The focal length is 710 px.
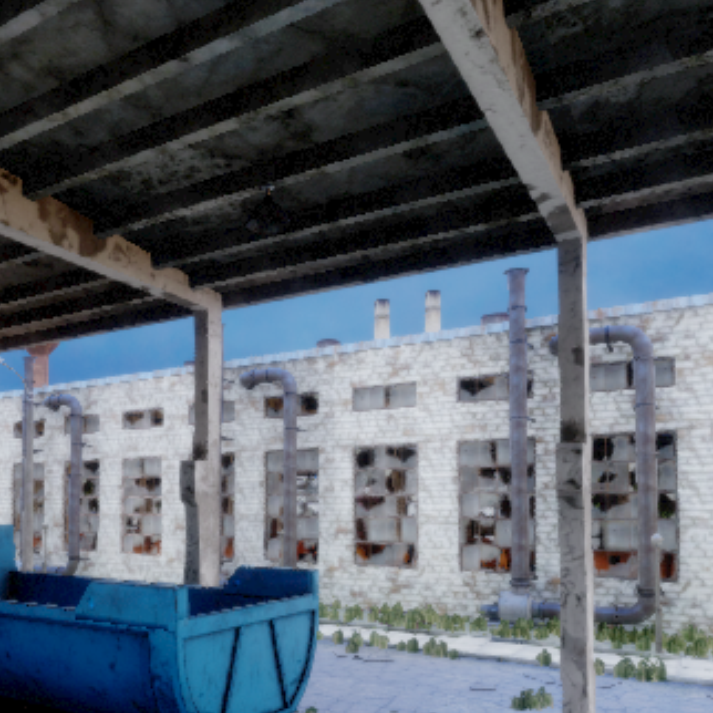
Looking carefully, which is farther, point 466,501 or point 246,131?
point 466,501

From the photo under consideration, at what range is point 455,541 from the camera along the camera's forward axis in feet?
92.8

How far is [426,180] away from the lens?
31.4 ft

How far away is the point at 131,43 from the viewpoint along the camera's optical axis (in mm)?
7091

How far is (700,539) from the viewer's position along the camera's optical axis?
82.5ft

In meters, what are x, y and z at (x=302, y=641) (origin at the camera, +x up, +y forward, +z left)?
(-3.40, 8.04, 0.64)

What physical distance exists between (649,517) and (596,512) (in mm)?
48120

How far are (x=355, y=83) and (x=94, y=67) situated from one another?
262 centimetres

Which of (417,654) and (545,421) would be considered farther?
(545,421)

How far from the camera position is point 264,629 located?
7.33 meters

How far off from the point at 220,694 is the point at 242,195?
19.7 ft

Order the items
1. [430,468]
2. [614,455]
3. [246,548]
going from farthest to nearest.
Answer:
1. [614,455]
2. [246,548]
3. [430,468]

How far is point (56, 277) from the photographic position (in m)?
12.2

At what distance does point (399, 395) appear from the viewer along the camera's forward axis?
43.5m

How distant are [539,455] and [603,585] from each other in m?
5.13

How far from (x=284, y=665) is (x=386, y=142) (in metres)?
5.93

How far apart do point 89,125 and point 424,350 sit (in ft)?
75.7

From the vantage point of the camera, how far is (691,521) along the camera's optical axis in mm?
25373

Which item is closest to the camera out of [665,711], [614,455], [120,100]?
[120,100]

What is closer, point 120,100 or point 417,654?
point 120,100

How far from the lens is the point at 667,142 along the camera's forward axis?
8.60m

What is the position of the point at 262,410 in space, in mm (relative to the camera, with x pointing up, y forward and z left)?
(-2664, 33105, 4524)

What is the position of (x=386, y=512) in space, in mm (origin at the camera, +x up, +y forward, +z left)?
(-10967, 48892, -1892)
